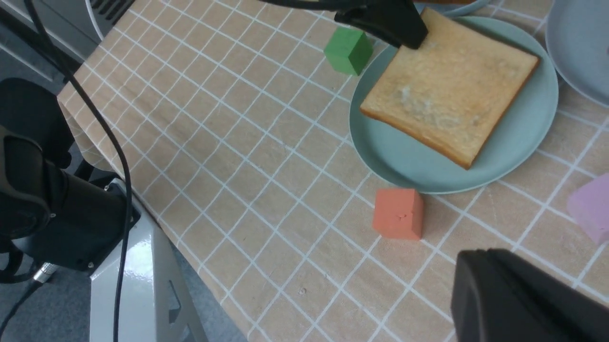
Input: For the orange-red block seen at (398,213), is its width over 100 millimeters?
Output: No
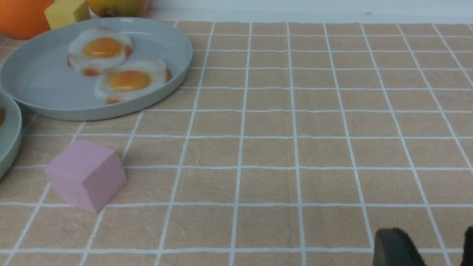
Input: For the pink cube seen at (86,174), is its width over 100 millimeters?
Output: No
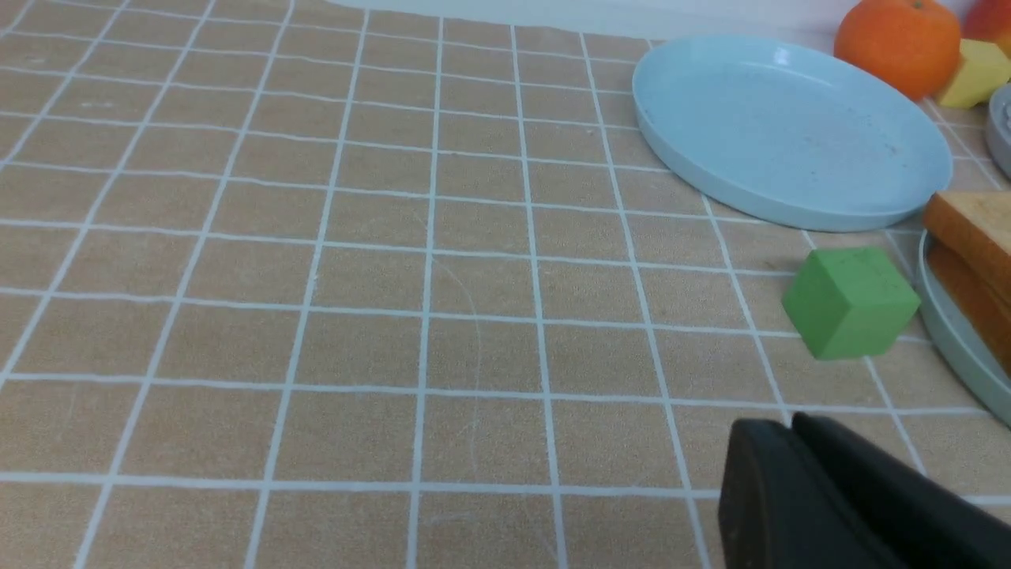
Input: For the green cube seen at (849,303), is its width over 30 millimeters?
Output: Yes
